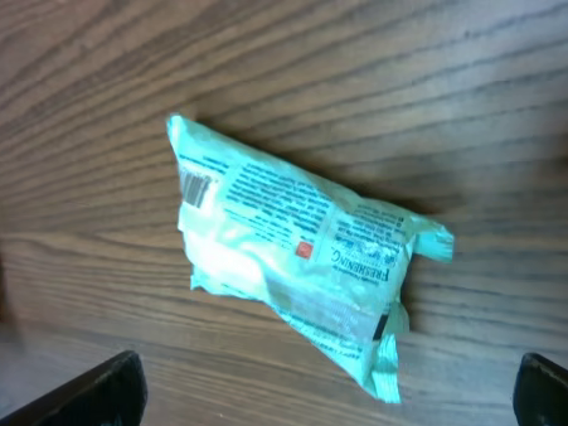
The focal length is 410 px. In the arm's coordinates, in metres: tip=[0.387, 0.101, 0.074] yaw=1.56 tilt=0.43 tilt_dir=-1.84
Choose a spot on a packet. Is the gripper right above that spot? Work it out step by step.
Packet: pixel (299, 246)
Spot straight below the gripper: (390, 282)
Error right in the image ≈ -0.033 m
Error up in the image ≈ 0.010 m
Image right, in the arm's axes = (cos(yaw), sin(yaw)) = (cos(1.56), sin(1.56)) = (0.011, 1.000)
Image up, in the arm's axes = (-sin(yaw), cos(yaw)) = (-1.000, 0.011)
Move = error right × image right + error up × image up = -0.033 × (0.011, 1.000) + 0.010 × (-1.000, 0.011) = (-0.010, -0.033) m
Target = tip + move = (0.387, 0.101) + (-0.010, -0.033) = (0.377, 0.068) m
Length of the move = √((-0.010)² + (-0.033)²) = 0.034 m
Lined up (within 0.02 m)? 0.034 ≥ 0.02, so no
